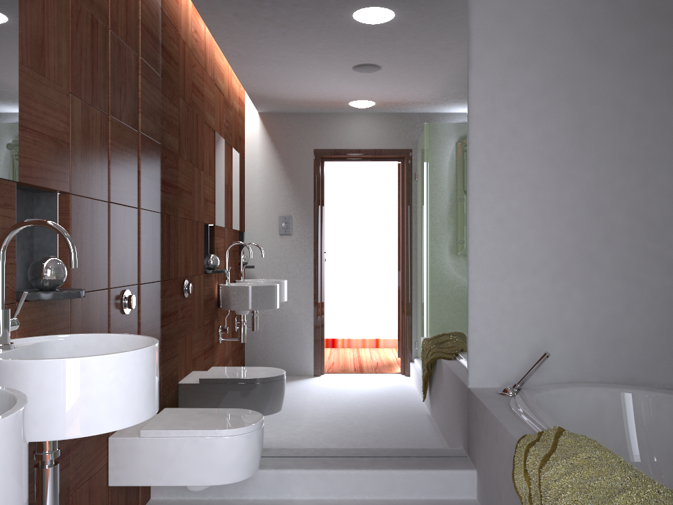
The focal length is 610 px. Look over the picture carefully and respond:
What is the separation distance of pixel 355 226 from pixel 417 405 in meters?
0.89

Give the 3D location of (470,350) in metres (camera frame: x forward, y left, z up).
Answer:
(2.86, -0.63, -0.46)

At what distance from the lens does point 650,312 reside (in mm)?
2853

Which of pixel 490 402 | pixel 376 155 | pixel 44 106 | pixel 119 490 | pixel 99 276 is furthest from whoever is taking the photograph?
pixel 376 155

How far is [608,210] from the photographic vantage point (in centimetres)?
285

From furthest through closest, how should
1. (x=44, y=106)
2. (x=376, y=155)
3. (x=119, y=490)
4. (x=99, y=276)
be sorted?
(x=376, y=155) > (x=119, y=490) > (x=99, y=276) > (x=44, y=106)

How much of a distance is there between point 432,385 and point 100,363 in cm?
186

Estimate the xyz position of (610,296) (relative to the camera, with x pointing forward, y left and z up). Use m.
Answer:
(2.85, -1.29, -0.21)

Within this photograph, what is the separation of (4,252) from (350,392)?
1.76 meters

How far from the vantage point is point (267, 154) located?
285cm

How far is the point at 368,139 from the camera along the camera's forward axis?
9.33 feet

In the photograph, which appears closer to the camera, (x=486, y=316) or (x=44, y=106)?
(x=44, y=106)

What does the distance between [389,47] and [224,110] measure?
2.71 feet

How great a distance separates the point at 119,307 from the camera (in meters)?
2.33

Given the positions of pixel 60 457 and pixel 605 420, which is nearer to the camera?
pixel 60 457

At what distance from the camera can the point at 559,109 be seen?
9.38 ft

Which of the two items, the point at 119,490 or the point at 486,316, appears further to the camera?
the point at 486,316

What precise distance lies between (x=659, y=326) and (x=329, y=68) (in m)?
1.97

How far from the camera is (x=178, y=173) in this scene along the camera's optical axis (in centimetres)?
285

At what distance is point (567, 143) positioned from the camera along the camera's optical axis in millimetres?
2857

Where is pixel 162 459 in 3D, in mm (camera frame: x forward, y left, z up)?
(2223, 635, -754)

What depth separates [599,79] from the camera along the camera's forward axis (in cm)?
286

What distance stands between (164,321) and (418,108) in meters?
1.55
